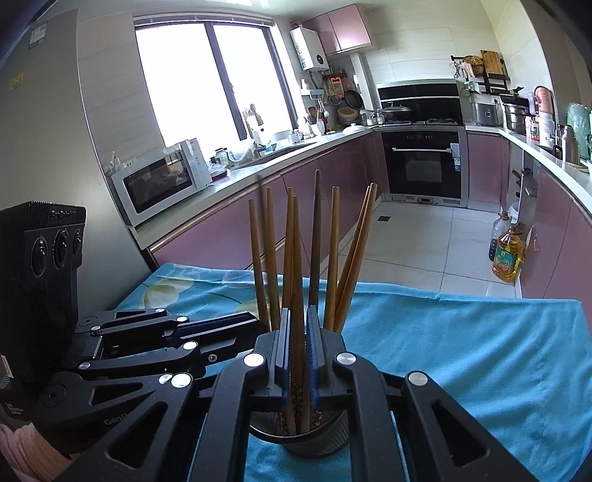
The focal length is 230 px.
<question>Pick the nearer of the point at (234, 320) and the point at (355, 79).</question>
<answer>The point at (234, 320)</answer>
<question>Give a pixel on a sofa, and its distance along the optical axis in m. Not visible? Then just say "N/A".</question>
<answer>N/A</answer>
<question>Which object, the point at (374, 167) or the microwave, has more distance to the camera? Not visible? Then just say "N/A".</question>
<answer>The point at (374, 167)</answer>
